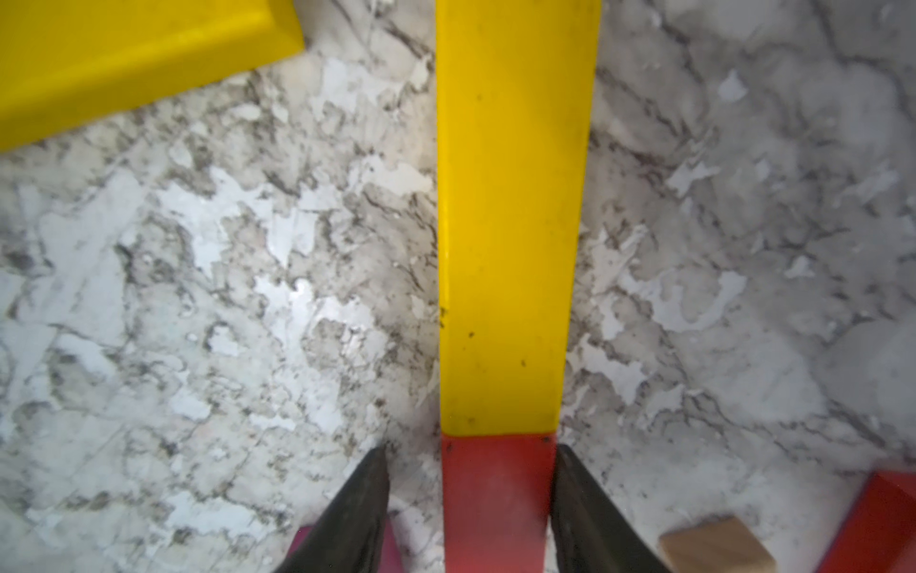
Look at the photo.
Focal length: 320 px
I need to move sideways to line up with the red bar at (495, 501), and the move is 0.3 in right.
The left-right offset of the yellow bar at (510, 222) with respect to the end effector is 0.4 in right.
In the wrist camera image, pointing straight at the yellow bar at (510, 222) requires the gripper to move up.
